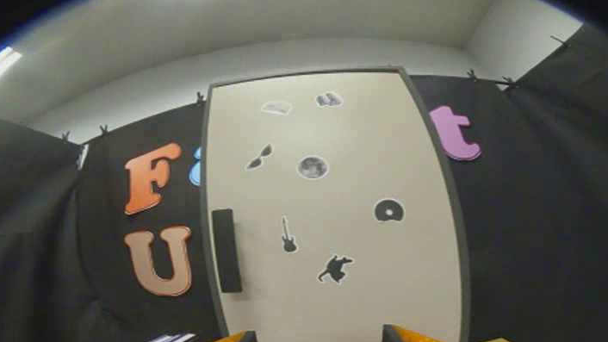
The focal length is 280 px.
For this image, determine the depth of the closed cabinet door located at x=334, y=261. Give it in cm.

approximately 43.5 cm

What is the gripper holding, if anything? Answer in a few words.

Nothing visible

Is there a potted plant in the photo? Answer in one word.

No

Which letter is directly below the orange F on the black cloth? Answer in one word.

U

